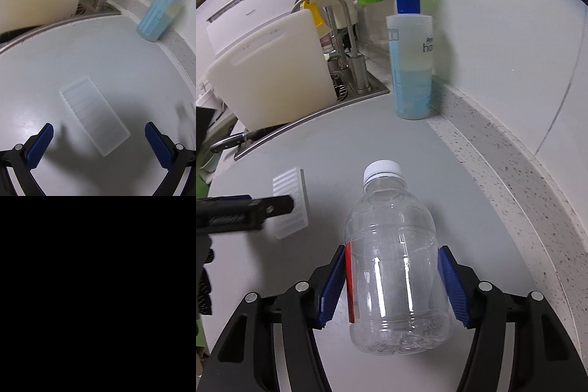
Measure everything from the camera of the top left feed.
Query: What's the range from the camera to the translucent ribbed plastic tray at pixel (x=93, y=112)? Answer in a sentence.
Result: I'd say 15 centimetres.
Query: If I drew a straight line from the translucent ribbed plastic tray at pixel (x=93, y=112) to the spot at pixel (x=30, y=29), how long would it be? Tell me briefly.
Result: About 24 centimetres apart.
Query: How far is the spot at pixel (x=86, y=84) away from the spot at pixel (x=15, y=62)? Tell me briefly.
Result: roughly 14 centimetres
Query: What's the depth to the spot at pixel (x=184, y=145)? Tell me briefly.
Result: 16 centimetres from the camera.
